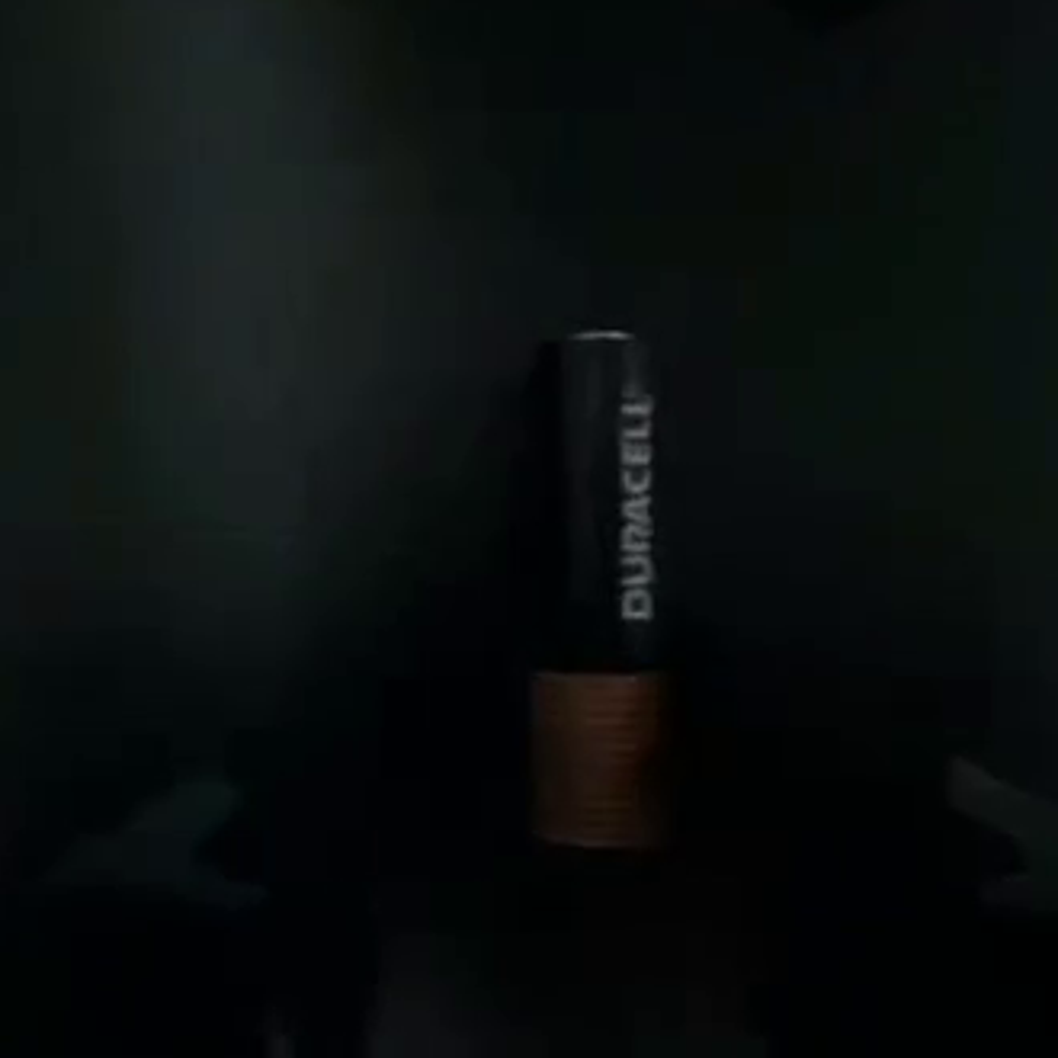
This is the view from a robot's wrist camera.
What would a ruler say the black Duracell battery is, lengthwise in mm? Just the number.
Answer:
47
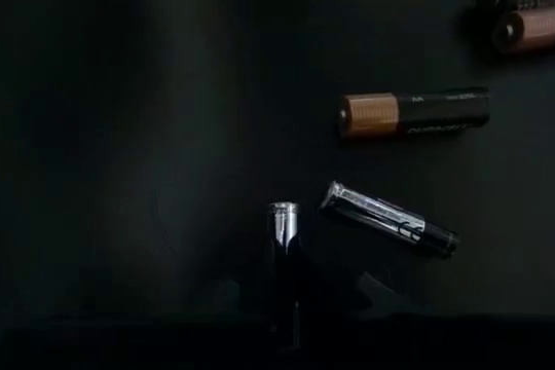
What would a ruler say the dark copper-ended battery at (379, 114) is, lengthwise in mm? Just the number.
Answer:
45
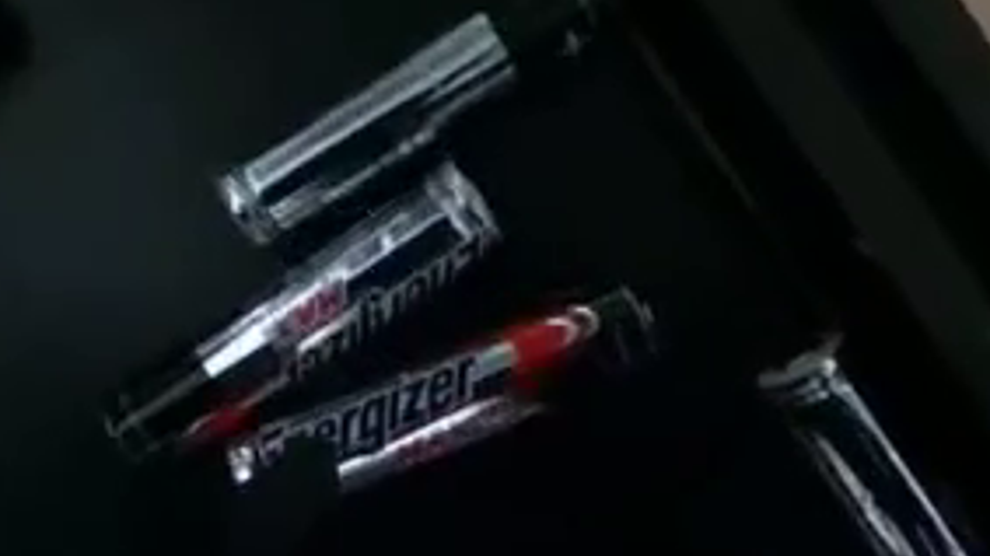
What would a ruler say the dark battery at (407, 250) is, lengthwise in mm? Just the number.
Answer:
45
